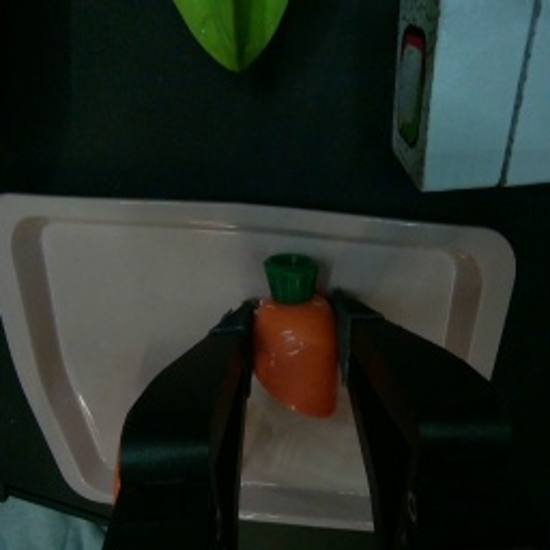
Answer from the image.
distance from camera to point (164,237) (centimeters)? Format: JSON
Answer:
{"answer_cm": 12.2}
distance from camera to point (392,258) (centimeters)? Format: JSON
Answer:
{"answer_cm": 11.8}
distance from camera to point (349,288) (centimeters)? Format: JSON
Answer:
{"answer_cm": 12.3}
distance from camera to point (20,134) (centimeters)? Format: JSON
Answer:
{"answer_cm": 11.6}
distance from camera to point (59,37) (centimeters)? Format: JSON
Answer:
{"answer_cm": 10.5}
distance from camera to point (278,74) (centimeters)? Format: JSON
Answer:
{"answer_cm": 10.3}
